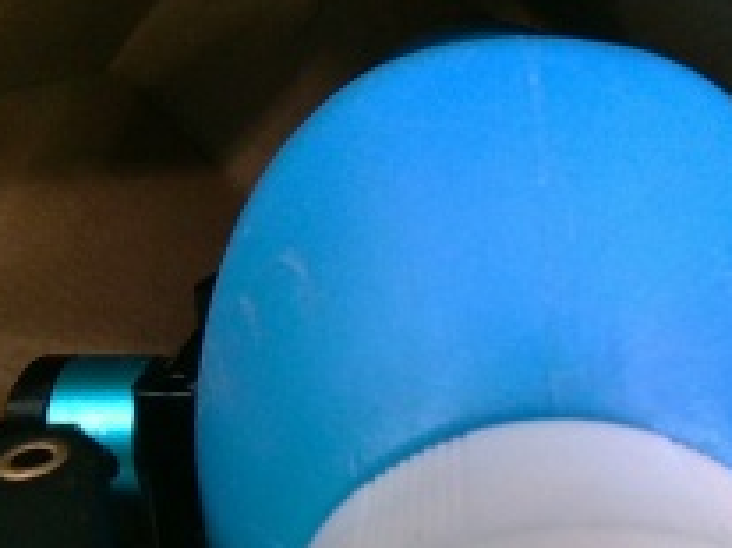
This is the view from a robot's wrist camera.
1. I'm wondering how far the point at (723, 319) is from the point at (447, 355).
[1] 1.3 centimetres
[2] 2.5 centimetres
[2] 2.5 centimetres
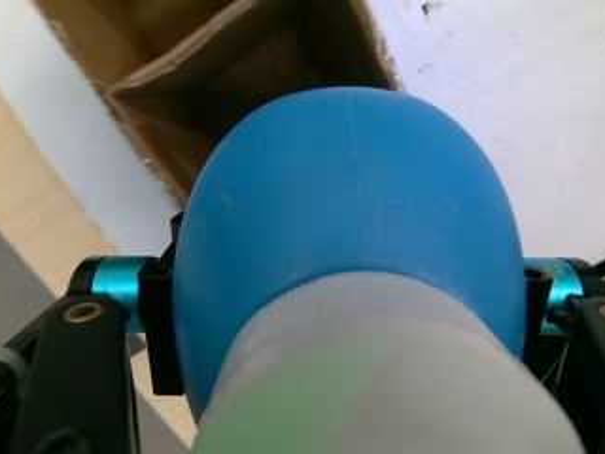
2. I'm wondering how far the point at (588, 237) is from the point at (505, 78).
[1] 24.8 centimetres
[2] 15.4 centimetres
[2] 15.4 centimetres
